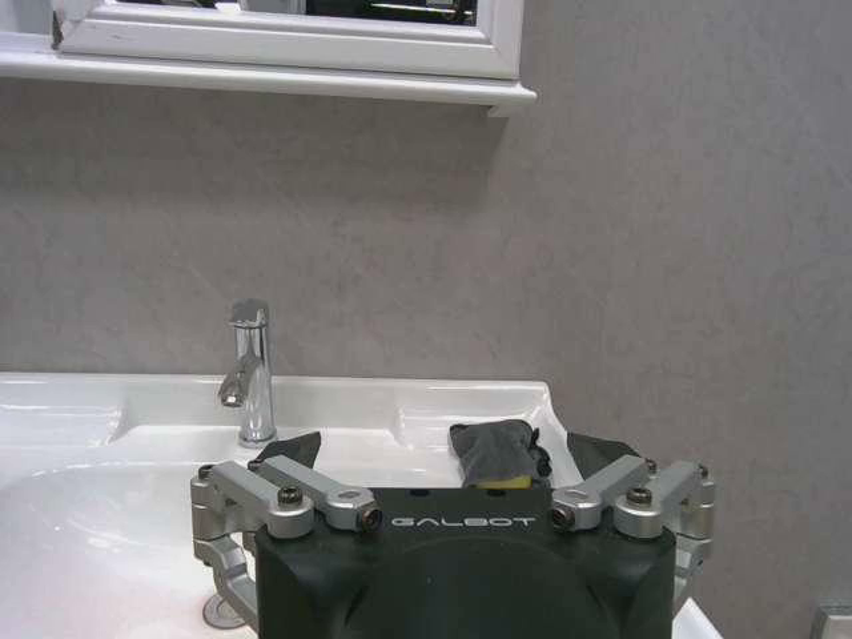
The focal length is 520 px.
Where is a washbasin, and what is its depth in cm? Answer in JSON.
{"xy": [104, 451], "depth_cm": 65.8}
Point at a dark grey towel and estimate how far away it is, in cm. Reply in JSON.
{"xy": [498, 451], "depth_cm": 61.8}
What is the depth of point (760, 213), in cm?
73.9
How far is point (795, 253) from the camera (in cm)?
75.7
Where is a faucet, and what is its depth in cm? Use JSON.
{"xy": [246, 386], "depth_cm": 59.0}
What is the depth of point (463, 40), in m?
0.55
